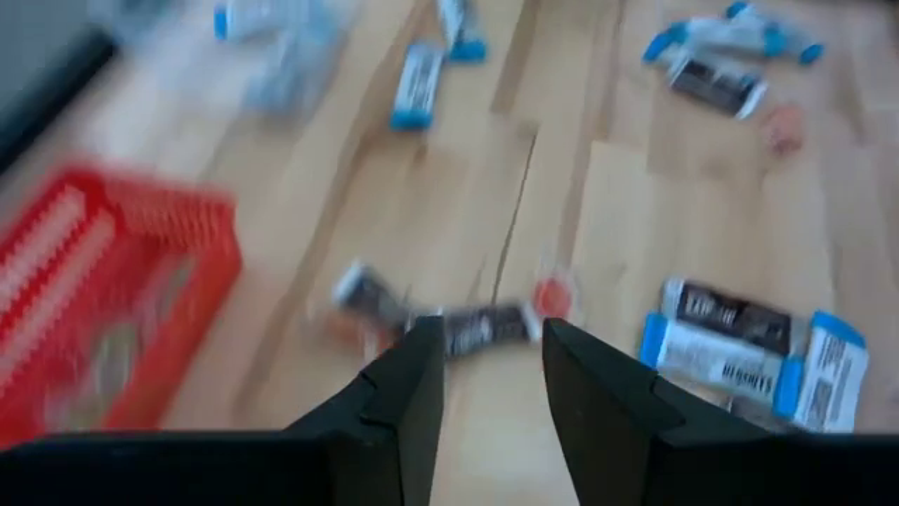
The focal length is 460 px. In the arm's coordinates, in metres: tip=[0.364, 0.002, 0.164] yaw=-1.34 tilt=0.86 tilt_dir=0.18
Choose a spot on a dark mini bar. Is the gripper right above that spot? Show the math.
Dark mini bar: pixel (478, 326)
Going straight down, the gripper lands at: (455, 438)
Gap right in the picture ≈ 0.012 m
Gap up in the picture ≈ 0.061 m
Picture right, in the arm's axes = (cos(yaw), sin(yaw)) = (cos(-1.34), sin(-1.34)) = (0.229, -0.973)
Picture up, in the arm's axes = (-sin(yaw), cos(yaw)) = (0.973, 0.229)
Move = gap right × picture right + gap up × picture up = 0.012 × (0.229, -0.973) + 0.061 × (0.973, 0.229) = (0.062, 0.002) m
Target = tip + move = (0.364, 0.002) + (0.062, 0.002) = (0.426, 0.004) m
Length of the move = √(0.062² + 0.002²) = 0.062 m
Lined up (within 0.02 m)? 0.062 ≥ 0.02, so no
